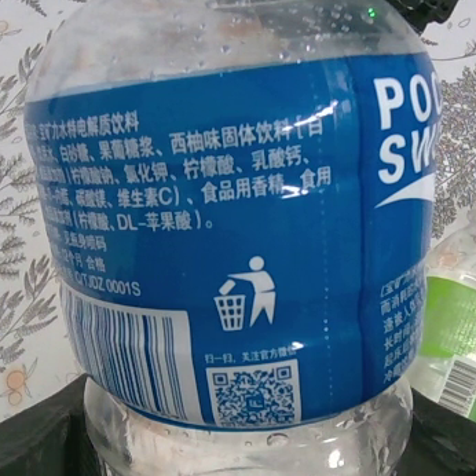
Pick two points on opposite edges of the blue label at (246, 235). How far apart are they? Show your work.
True size ~ 4.6 cm
Endpoints: (227, 71), (269, 425)
Apparent size = sqrt((269 - 227)**2 + (425 - 71)**2) = 356 px
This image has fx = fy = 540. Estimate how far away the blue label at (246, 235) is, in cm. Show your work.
Depth = focal length * true size / apparent size = 540 * 4.6 / 356 = 7.0 cm
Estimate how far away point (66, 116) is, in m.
0.07
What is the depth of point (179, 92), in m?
0.06
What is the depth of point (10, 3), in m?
0.36
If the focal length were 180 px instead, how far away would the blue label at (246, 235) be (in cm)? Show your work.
Depth = focal length * true size / apparent size = 180 * 4.6 / 356 = 2.3 cm
